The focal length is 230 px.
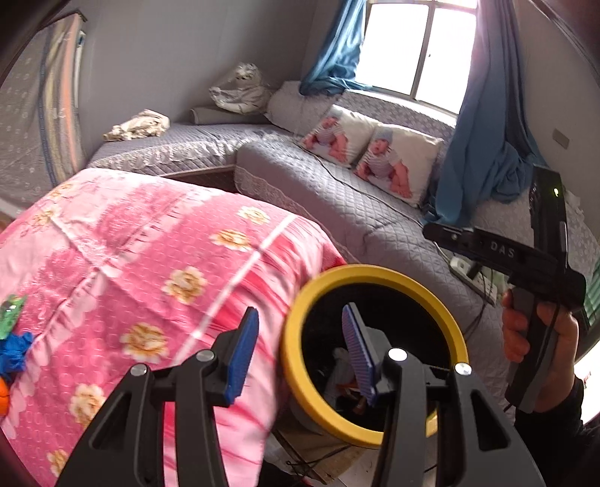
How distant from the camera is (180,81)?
141.3 cm

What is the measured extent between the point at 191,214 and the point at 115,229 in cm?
13.8

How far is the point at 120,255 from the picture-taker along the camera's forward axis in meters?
0.241

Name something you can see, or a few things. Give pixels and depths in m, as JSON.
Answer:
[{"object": "yellow-rimmed bin", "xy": [300, 378], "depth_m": 0.210}, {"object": "pink floral cloth", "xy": [149, 244], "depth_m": 0.263}]

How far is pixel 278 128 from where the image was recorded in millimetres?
1773

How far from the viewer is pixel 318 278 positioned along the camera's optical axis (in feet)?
1.054

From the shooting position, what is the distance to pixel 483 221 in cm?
79.4

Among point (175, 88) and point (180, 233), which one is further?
point (175, 88)

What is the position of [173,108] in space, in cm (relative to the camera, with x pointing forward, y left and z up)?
(154.0, 115.0, 132.7)

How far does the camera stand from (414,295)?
348mm

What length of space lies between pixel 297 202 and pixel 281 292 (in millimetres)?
661

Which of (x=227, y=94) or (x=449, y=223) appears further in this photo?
(x=227, y=94)

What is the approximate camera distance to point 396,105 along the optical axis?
1.119 m

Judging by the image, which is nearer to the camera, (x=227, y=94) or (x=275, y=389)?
(x=275, y=389)

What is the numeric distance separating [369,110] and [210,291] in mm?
1494

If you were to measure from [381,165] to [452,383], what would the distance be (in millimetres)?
1131

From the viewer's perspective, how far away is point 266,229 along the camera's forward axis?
338 millimetres

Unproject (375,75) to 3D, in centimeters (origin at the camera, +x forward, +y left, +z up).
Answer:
(150.1, -66.6, 157.9)
